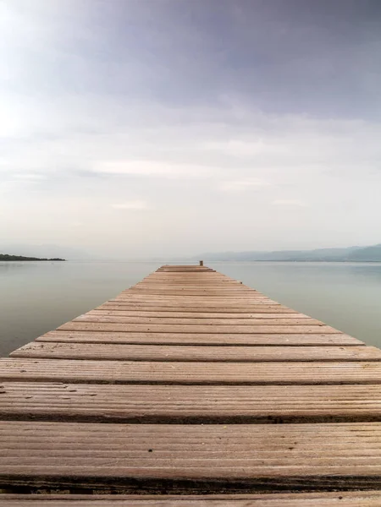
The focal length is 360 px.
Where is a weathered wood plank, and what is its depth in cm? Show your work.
Location: (199, 338)
Endpoints: (39, 338), (361, 343)
Apparent size = √((361 − 39)² + (343 − 338)²) = 322 px
Real size ≈ 119.0 cm
Depth = focal length × real size / apparent size = 360 × 119.0 / 322 = 133.0 cm
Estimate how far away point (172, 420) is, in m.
0.760
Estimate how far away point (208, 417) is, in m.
0.762
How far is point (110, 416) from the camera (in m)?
0.762
